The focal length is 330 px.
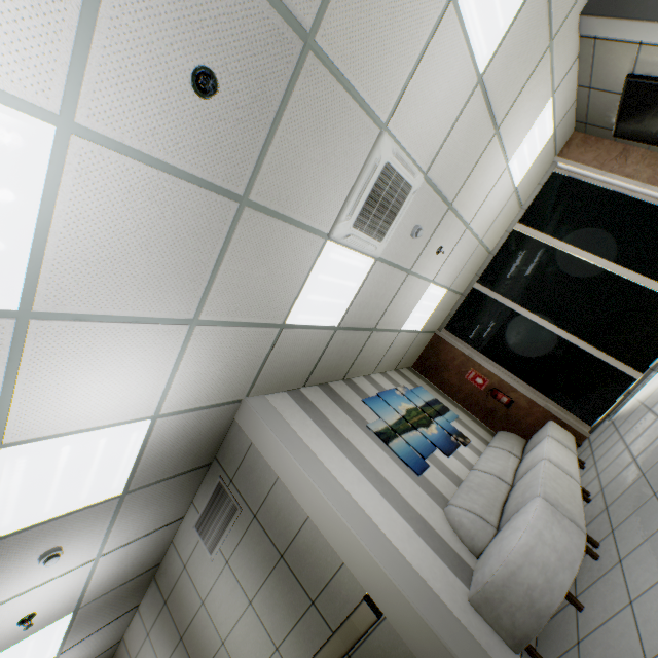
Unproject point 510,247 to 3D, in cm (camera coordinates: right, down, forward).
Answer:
(375, -169, 680)

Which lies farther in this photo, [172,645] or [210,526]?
[172,645]

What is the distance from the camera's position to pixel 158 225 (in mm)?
1976

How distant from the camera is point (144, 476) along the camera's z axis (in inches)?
128

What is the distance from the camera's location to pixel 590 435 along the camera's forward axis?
5.79 meters

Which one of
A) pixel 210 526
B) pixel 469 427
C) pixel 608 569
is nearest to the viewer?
pixel 608 569

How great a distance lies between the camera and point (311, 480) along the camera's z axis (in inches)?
122

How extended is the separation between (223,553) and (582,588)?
141 inches

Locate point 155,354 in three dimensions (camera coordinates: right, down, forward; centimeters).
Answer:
(-132, 19, 250)

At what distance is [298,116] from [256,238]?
0.86 metres

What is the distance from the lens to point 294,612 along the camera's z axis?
10.6 ft

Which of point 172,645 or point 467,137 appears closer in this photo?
point 467,137

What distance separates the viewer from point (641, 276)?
5.60m

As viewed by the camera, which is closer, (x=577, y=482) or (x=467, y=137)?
(x=467, y=137)

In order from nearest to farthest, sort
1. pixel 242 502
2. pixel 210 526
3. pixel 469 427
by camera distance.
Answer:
pixel 242 502 → pixel 210 526 → pixel 469 427

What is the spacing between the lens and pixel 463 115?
11.3 feet

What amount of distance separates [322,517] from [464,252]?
15.8ft

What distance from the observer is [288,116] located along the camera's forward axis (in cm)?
214

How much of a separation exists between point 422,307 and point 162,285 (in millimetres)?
4656

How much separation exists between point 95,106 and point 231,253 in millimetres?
1111

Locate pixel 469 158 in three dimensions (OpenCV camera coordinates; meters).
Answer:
(1.72, -2.09, 4.04)

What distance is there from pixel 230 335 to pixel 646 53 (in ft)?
19.0

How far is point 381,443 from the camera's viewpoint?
14.1ft
